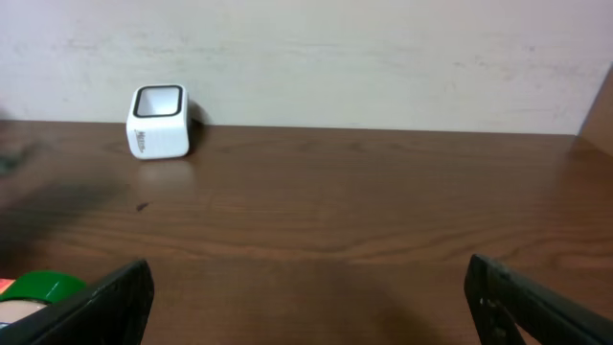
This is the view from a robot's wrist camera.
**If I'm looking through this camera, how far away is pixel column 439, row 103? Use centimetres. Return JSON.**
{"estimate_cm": 59.0}

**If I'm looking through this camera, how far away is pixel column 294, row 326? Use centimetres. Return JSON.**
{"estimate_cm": 25.7}

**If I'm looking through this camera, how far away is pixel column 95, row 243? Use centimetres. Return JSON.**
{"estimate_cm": 33.2}

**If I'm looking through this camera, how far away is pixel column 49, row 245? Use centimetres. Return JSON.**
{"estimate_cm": 32.9}

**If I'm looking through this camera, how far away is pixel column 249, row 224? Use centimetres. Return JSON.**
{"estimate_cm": 36.4}

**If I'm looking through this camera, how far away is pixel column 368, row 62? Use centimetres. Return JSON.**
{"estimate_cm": 55.4}

